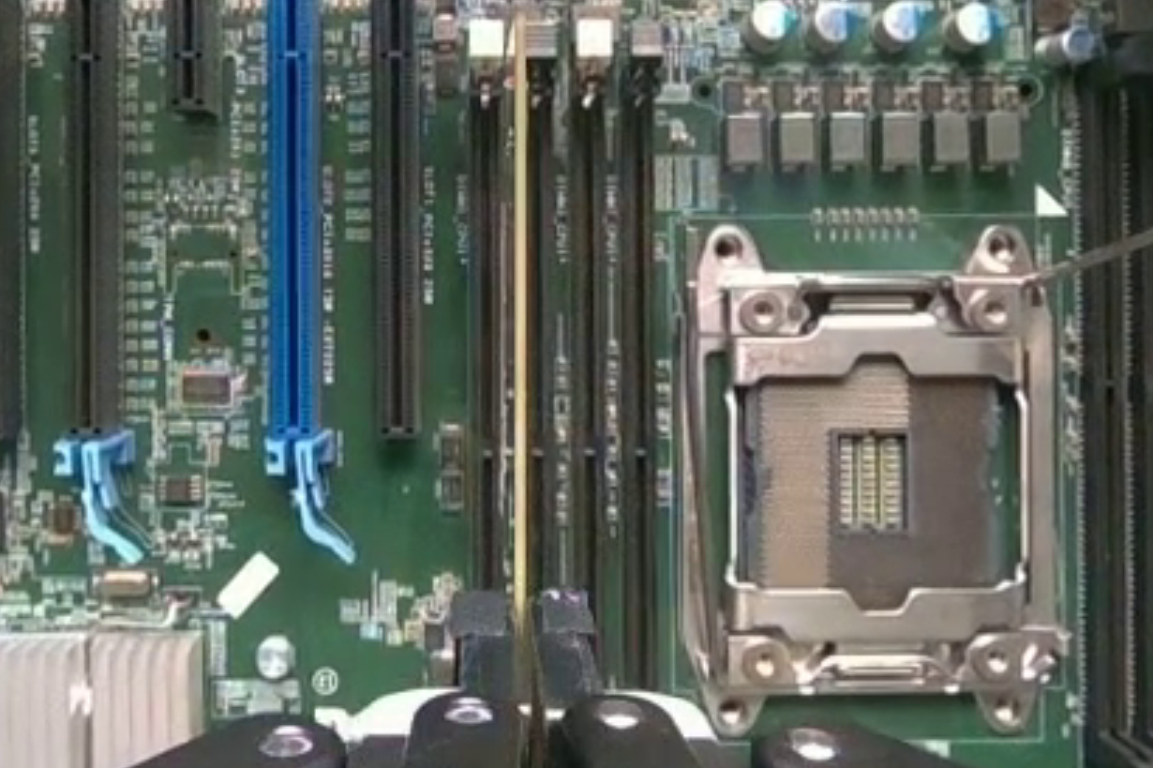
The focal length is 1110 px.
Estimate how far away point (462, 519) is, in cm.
22.7
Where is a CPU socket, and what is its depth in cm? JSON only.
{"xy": [867, 414], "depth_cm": 22.4}
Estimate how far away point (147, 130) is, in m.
0.23
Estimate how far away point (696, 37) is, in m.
0.23
